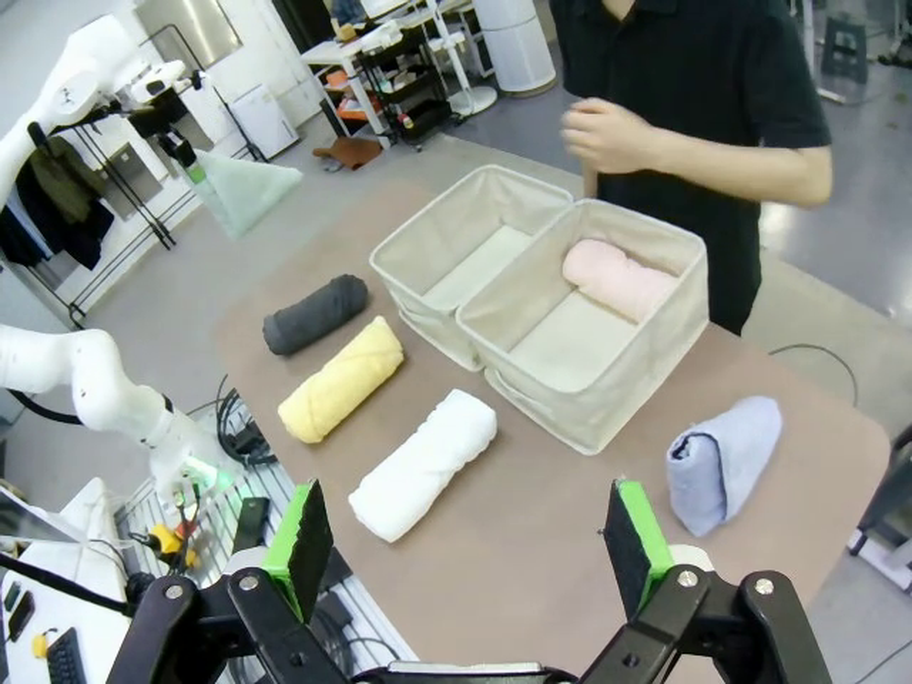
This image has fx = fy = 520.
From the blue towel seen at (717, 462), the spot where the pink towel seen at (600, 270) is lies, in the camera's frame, 1.5 in to the left, 8.7 in up and 11.0 in forward.
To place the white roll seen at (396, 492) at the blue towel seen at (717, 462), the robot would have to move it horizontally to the right in the image.
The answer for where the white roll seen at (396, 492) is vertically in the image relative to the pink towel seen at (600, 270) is down.
